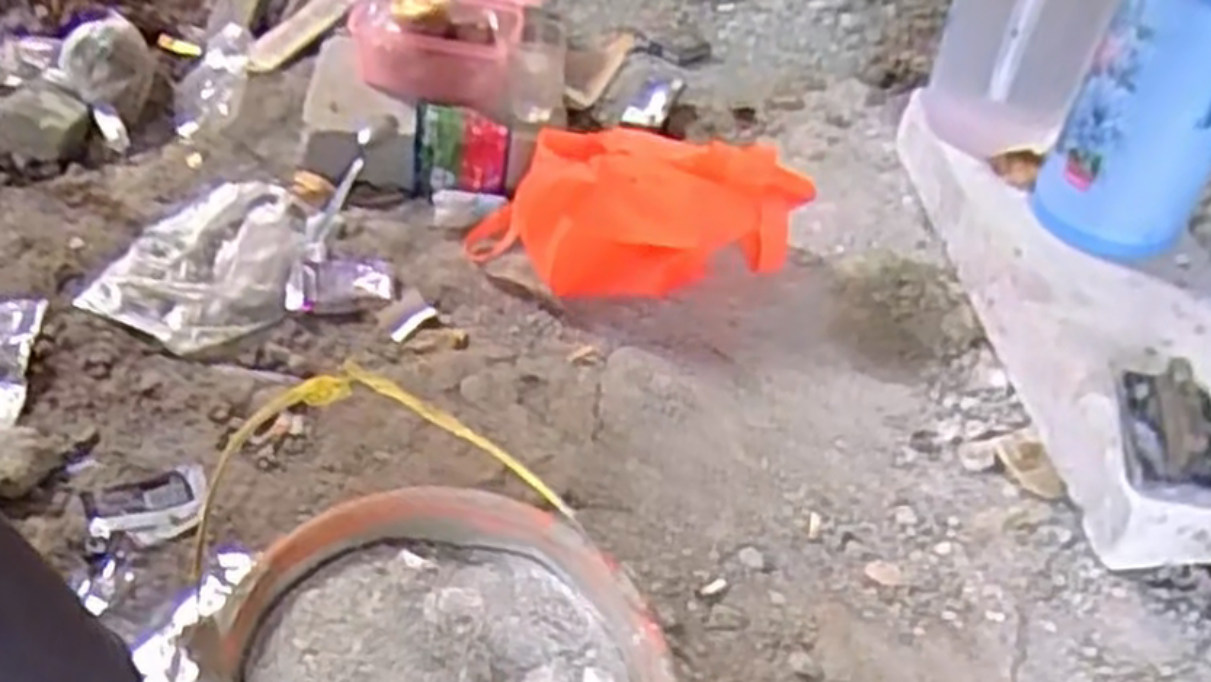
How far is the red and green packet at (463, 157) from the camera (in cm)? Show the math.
Opposite edges: (414, 151), (510, 151)
Real size ≈ 11.1 cm
Size in pixels = 510 - 414 = 96 px
Focal length ≈ 1120 px
Depth = focal length × real size / size in pixels = 1120 × 11.1 / 96 = 129.5 cm
